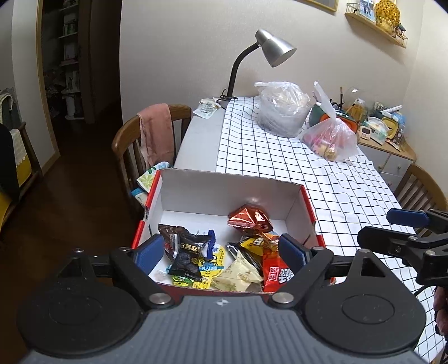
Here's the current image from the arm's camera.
toward the copper foil pouch, the camera-relative depth direction for the desk lamp: closer
toward the pale packet located at (238, 275), the camera-relative depth direction for the pink towel located at (155, 131): closer
With the camera unmoved, the horizontal direction the pink towel located at (155, 131) must move in to be centred is right.
In this photo, the way the pink towel located at (155, 131) must go, left or right, to reach the copper foil pouch is right.
Moving the red-edged white cardboard box located at (224, 187) over to the pink towel located at (155, 131) requires a horizontal shift in the frame to the left.
The horizontal direction the black packet located at (184, 249) must move in the image to reach the desk lamp is right.
